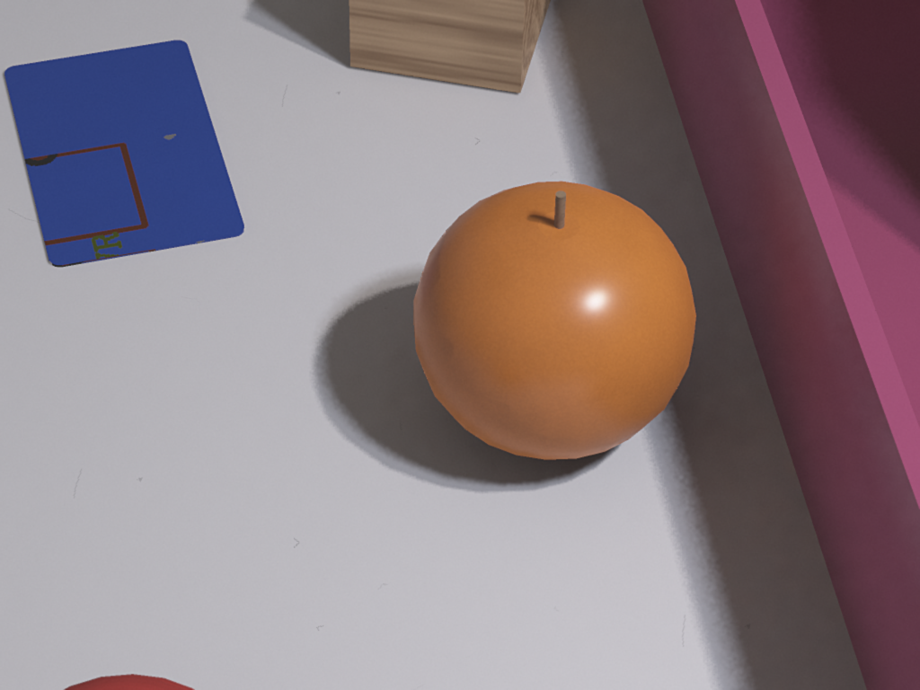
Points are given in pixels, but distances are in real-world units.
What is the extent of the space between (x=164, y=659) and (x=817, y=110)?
0.859 ft

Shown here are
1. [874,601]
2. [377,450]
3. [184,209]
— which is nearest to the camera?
[874,601]

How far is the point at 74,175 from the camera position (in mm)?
767

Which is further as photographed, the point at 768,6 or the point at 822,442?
the point at 768,6

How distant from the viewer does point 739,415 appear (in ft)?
2.322

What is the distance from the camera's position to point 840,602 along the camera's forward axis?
2.175ft

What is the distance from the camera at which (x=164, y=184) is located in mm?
765

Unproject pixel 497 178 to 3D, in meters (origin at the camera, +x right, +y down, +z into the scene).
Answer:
(0.010, -0.047, 0.770)

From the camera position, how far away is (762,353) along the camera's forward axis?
71.8cm

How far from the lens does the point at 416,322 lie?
2.221ft

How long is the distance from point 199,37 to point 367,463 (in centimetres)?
17.6

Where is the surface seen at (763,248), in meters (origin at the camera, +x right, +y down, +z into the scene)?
(0.078, -0.025, 0.704)

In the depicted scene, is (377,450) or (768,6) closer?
(377,450)

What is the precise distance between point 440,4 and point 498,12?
1.7 centimetres

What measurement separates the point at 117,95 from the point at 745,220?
0.191m

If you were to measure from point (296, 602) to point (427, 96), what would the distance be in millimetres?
190

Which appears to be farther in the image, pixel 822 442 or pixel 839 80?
pixel 839 80

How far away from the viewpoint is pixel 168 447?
2.287 feet

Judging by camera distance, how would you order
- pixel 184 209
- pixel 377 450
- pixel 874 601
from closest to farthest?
1. pixel 874 601
2. pixel 377 450
3. pixel 184 209

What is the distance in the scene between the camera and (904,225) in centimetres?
75.4

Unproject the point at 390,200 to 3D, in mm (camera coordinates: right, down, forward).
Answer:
(-19, -40, 763)

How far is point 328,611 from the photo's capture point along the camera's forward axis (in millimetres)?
661

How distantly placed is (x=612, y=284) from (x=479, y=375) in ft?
0.127
